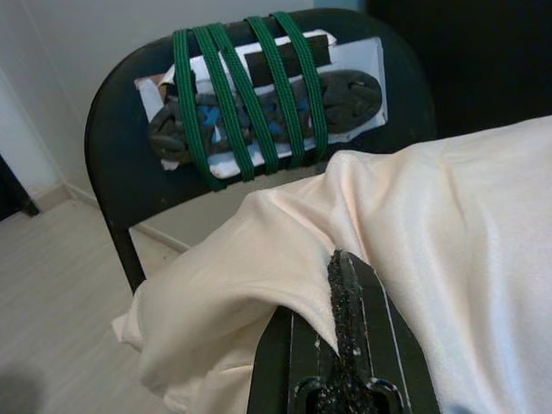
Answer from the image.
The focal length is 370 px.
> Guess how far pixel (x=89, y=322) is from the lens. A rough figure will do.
0.99 meters
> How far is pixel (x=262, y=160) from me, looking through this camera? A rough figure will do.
0.41 meters
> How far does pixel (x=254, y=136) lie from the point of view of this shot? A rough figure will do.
0.39 meters
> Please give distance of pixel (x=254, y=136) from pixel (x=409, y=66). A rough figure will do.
0.21 meters
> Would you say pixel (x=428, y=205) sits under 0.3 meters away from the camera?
yes
